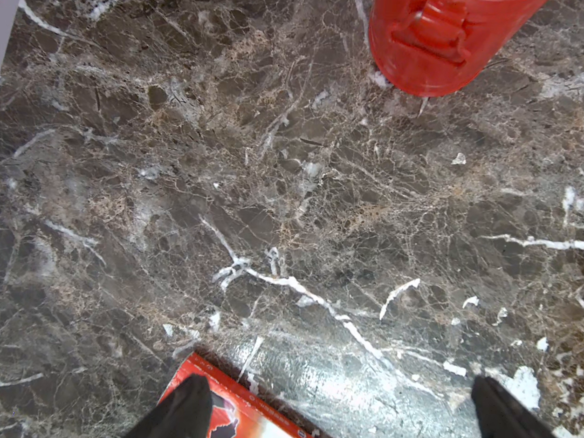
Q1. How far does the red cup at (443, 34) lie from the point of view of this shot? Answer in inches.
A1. Approximately 5.2 inches.

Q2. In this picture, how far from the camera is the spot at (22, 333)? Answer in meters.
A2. Roughly 0.296 meters.

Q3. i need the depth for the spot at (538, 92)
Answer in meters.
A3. 0.202 meters or so.

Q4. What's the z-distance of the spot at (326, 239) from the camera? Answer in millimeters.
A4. It's 240 millimeters away.

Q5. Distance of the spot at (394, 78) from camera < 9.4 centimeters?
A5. No

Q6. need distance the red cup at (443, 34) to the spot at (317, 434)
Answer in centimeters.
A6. That's roughly 27.0 centimeters.

